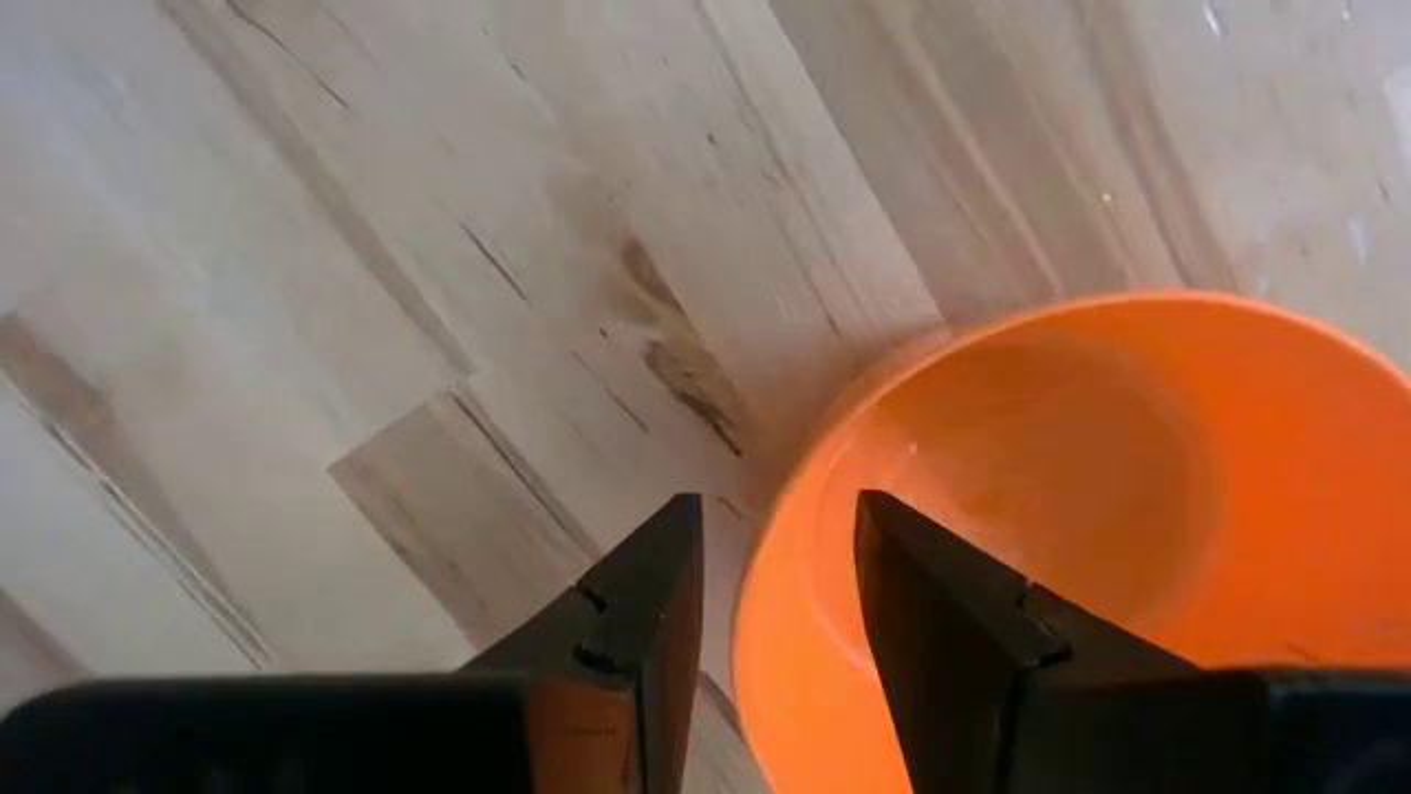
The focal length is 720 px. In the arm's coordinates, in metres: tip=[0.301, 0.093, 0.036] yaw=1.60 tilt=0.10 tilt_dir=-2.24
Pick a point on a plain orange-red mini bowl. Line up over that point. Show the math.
Plain orange-red mini bowl: at (1154, 440)
Where the gripper would land: (785, 423)
Error right in the image ≈ 0.079 m
Error up in the image ≈ -0.002 m
Image right, in the arm's axes = (cos(yaw), sin(yaw)) = (cos(1.60), sin(1.60)) = (-0.029, 1.000)
Image up, in the arm's axes = (-sin(yaw), cos(yaw)) = (-1.000, -0.029)
Move = error right × image right + error up × image up = 0.079 × (-0.029, 1.000) + (-0.002) × (-1.000, -0.029) = (0.000, 0.079) m
New position = tip + move = (0.301, 0.093) + (0.000, 0.079) = (0.301, 0.172) m
Length of the move = √(0.000² + 0.079²) = 0.079 m
Lined up before moving (within 0.02 m)? 0.079 ≥ 0.02, so no
